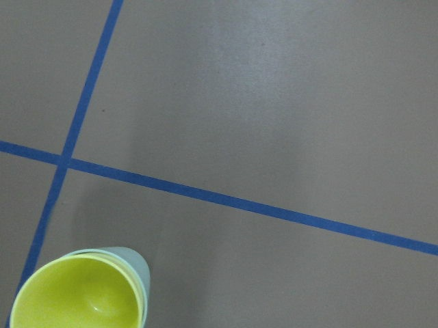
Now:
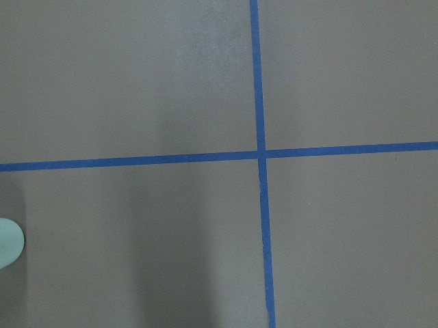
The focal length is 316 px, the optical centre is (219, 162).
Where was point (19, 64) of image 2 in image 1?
[206, 61]
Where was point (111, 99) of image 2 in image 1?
[306, 138]
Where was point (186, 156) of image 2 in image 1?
[377, 234]
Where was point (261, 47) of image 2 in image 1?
out of view
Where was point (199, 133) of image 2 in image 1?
[398, 210]
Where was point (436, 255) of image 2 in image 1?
out of view
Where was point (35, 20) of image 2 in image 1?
[238, 14]
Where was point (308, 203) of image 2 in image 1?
out of view
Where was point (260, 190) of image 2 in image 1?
out of view
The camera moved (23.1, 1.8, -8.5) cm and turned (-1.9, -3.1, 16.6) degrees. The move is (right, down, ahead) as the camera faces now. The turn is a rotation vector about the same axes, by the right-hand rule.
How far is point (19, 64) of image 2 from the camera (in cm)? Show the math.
Same point in image 1: (206, 61)
Lens distortion: small
Without the rotation = (206, 61) rotated by (1.9, 3.1, -16.6) degrees = (193, 55)
Disparity in x = 193 - 19 = 174 px
Pixels from centre = 193 - 219 = -26 px
Depth = (focal length * move right - pixels from centre * move ahead) / disparity = (316 * 23.1 - (-26) * (-8.5)) / 174 = (7299.6 - 221) / 174 = 7078.6 / 174 = 40.7 cm
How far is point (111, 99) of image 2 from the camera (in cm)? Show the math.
Same point in image 1: (306, 138)
Lens distortion: small
Without the rotation = (306, 138) rotated by (1.9, 3.1, -16.6) degrees = (313, 100)
Disparity in x = 313 - 111 = 202 px
Pixels from centre = 313 - 219 = 94 px
Depth = (focal length * move right - pixels from centre * move ahead) / disparity = (316 * 23.1 - 94 * (-8.5)) / 202 = (7299.6 - (-799)) / 202 = 8098.6 / 202 = 40.1 cm
